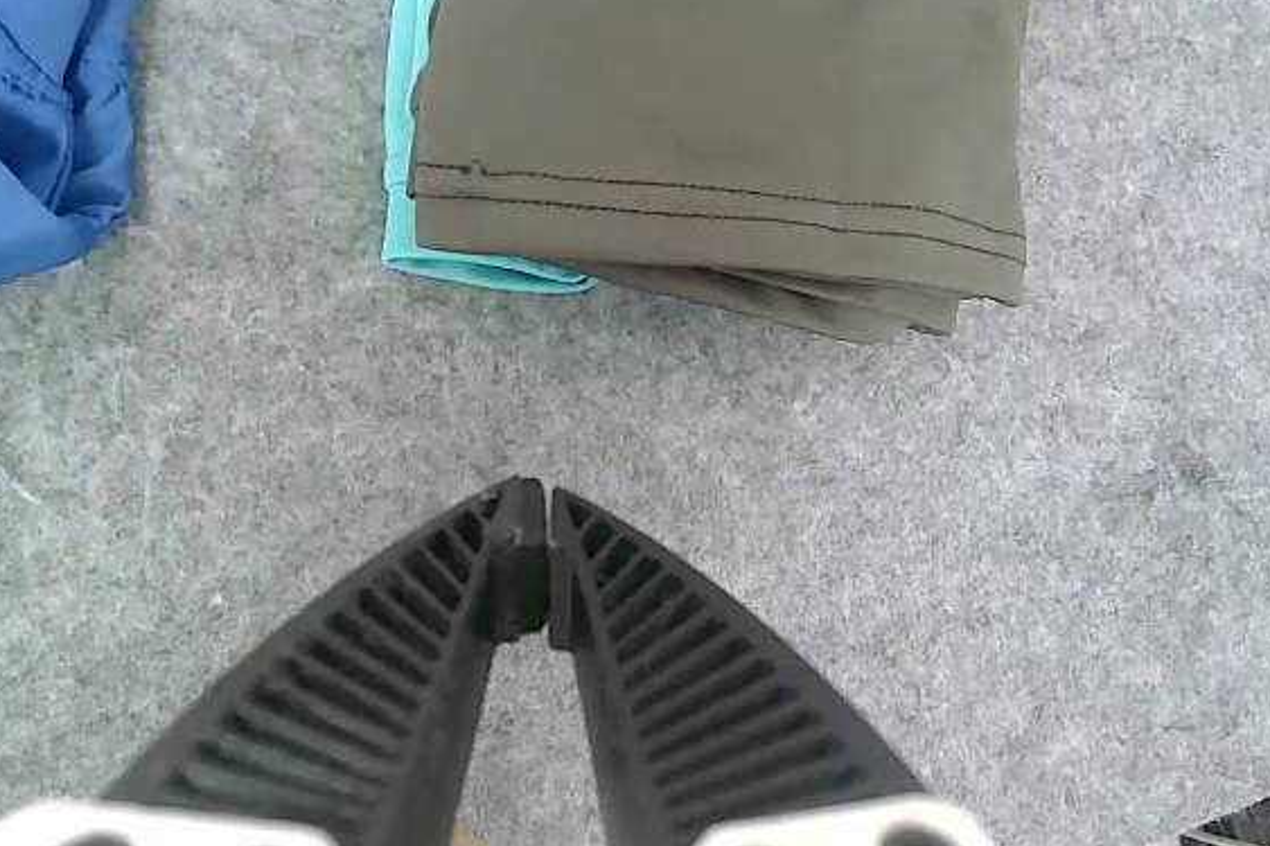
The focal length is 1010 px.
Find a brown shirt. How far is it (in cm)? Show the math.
Location: (734, 10)
Opposite edges: (392, 29), (1019, 78)
Size in pixels = sqrt((1019 - 392)**2 + (78 - 29)**2) = 629 px
Actual size ~ 16.0 cm
Depth = focal length * actual size / size in pixels = 1010 * 16.0 / 629 = 25.7 cm
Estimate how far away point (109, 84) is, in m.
0.24
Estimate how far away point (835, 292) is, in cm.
24.2
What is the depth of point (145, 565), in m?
0.24
